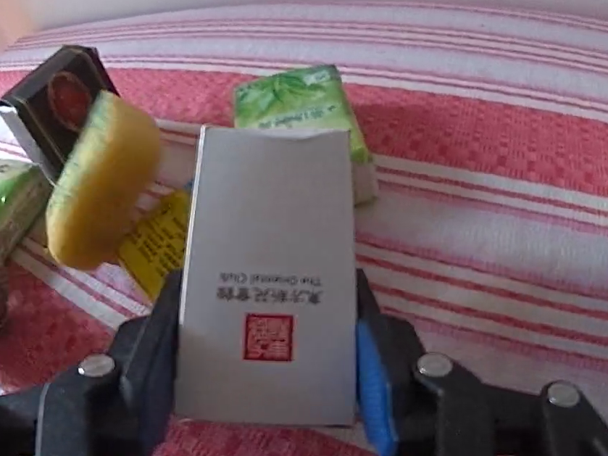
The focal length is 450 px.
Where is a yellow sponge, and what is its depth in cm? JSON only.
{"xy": [116, 154], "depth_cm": 15.8}
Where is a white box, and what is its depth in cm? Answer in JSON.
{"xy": [269, 272], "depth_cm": 10.3}
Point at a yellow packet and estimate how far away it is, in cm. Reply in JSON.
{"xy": [152, 249], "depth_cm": 15.8}
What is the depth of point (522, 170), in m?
0.167
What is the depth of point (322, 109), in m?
0.183
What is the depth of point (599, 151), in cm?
16.0
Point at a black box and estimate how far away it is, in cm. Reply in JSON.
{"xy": [43, 109], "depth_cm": 20.4}
